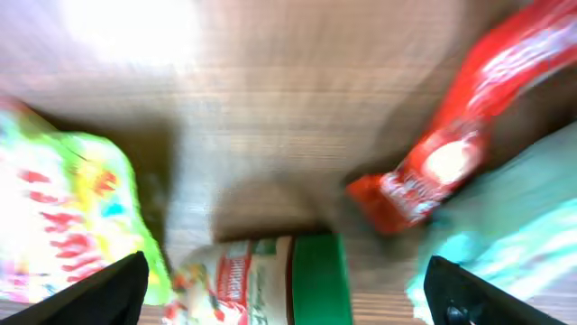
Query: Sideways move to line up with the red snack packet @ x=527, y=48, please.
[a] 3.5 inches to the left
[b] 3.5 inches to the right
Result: b
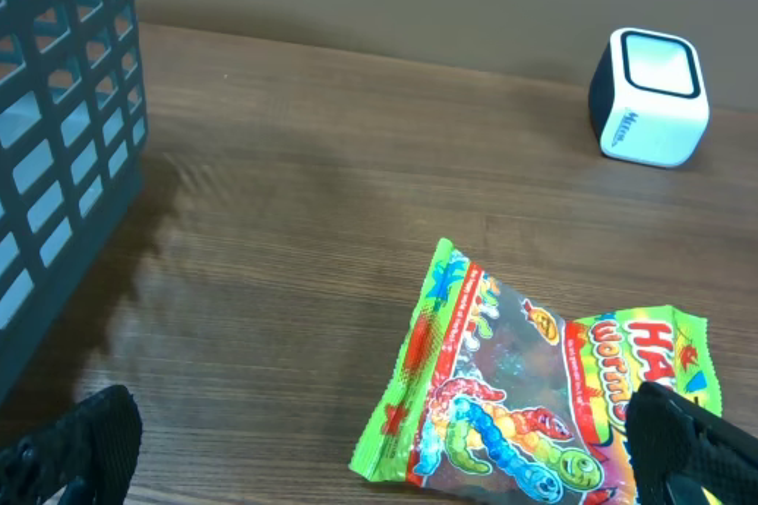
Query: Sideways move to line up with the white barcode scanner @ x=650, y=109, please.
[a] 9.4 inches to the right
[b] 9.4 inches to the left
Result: a
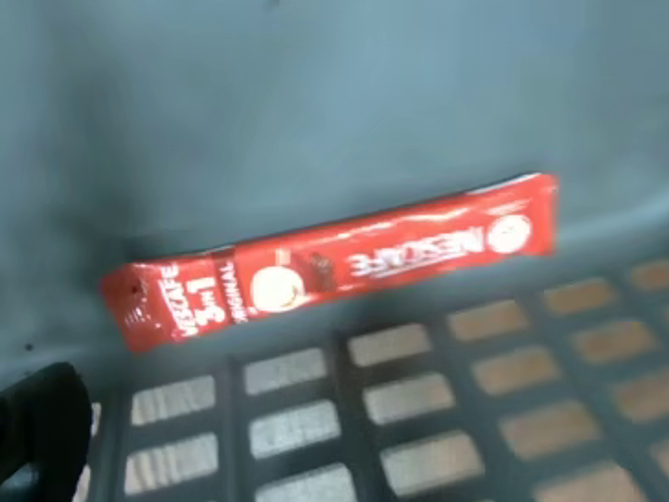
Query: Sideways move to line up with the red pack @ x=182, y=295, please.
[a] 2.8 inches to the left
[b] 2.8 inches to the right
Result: a
